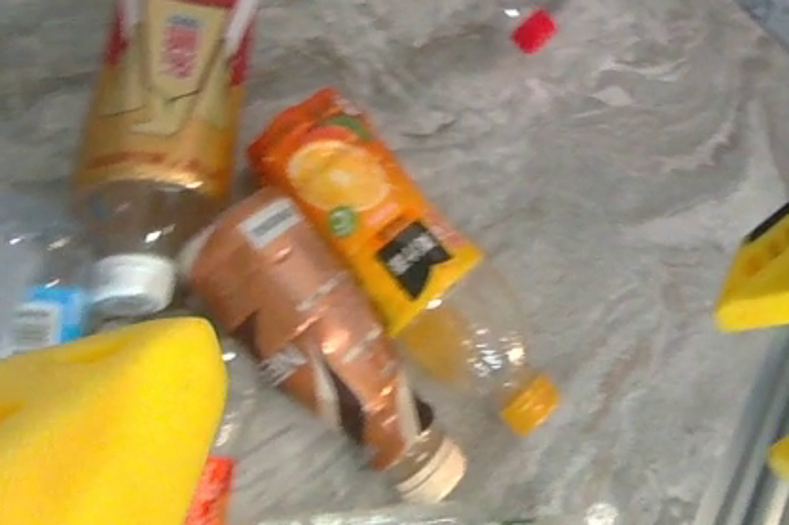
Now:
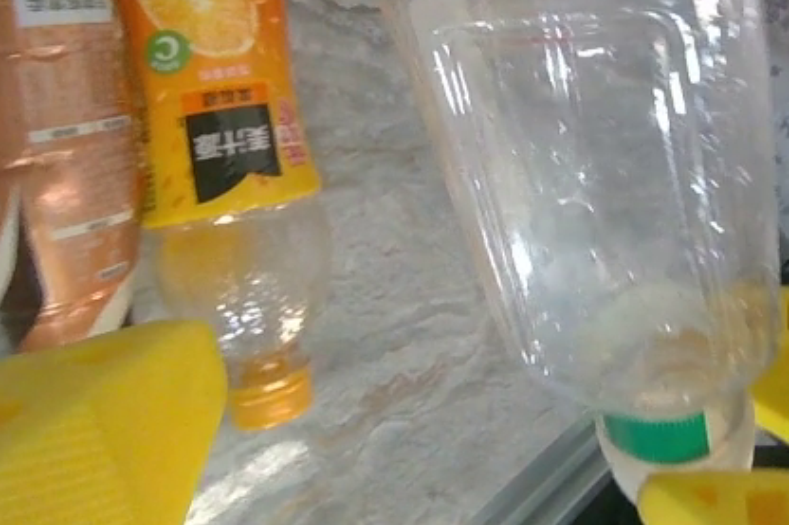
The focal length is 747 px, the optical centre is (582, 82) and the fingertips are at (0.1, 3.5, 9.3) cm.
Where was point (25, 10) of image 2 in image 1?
[256, 238]
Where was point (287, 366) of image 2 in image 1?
[529, 379]
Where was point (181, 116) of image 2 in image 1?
[373, 254]
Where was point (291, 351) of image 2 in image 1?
[524, 369]
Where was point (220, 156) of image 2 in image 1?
[410, 265]
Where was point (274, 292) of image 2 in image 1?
[494, 337]
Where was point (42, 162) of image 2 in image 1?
[314, 320]
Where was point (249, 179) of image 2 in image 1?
[434, 269]
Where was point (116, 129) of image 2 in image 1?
[342, 281]
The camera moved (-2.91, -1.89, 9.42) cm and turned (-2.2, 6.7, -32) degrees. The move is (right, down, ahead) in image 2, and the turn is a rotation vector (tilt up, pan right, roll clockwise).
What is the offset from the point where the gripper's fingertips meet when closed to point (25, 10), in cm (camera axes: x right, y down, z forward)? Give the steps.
Same point in image 1: (256, 238)
Lens distortion: small
Without the rotation = (256, 238) rotated by (2.2, -6.7, 32) degrees = (123, -14)
Shift in x = 123 - 25 = 98 px
Pixels from centre = 123 - 582 = -459 px
Depth = (focal length * move right - pixels from centre * move ahead) / shift = (747 * (-2.91) - (-459) * 9.42) / 98 = (-2173.77 - (-4323.78)) / 98 = 2150.01 / 98 = 21.9 cm
Right of the camera ≈ -16.6 cm
Down from the camera ≈ -2.2 cm
From the fingertips = (right, down, depth) - fingertips = (-16.6, -2.2, 21.9) - (0.1, 3.5, 9.3) = (-16.7, -5.7, 12.6) cm
Between the fingers? no
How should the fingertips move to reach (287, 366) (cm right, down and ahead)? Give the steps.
Same point in image 1: (529, 379)
Lens distortion: small
Without the rotation = (529, 379) rotated by (2.2, -6.7, 32) degrees = (301, 257)
Shift in y = 257 - 366 = -109 px
Pixels from centre = 257 - 82 = 175 px
Depth = (focal length * move down - pixels from centre * move ahead) / shift = (747 * (-1.89) - 175 * 9.42) / (-109) = (-1411.83 - 1648.5) / (-109) = -3060.33 / (-109) = 28.1 cm
Right of the camera ≈ -11.2 cm
Down from the camera ≈ 10.8 cm
From the fingertips = (right, down, depth) - fingertips = (-11.2, 10.8, 28.1) - (0.1, 3.5, 9.3) = (-11.3, 7.3, 18.8) cm
Between the fingers? no
